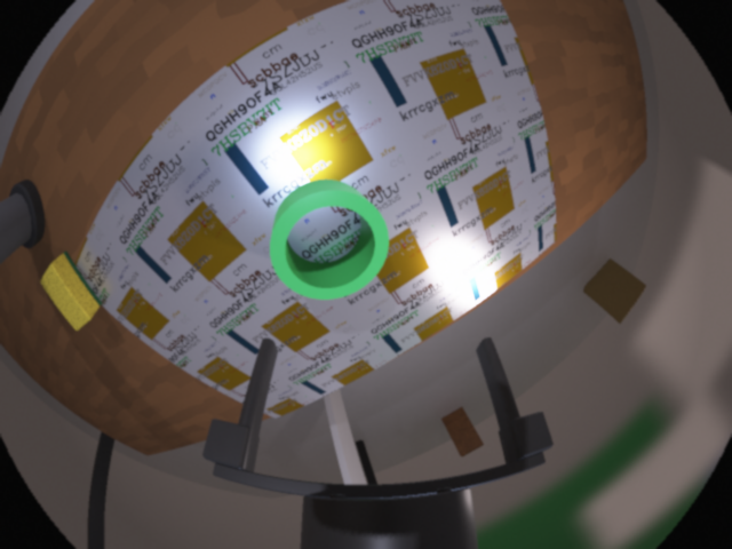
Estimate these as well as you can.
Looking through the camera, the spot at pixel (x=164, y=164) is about 16 centimetres away.
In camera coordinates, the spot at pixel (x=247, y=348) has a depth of 30 centimetres.
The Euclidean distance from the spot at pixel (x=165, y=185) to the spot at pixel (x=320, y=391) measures 38 centimetres.
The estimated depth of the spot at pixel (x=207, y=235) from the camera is 21 centimetres.
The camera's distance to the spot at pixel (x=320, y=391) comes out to 39 centimetres.
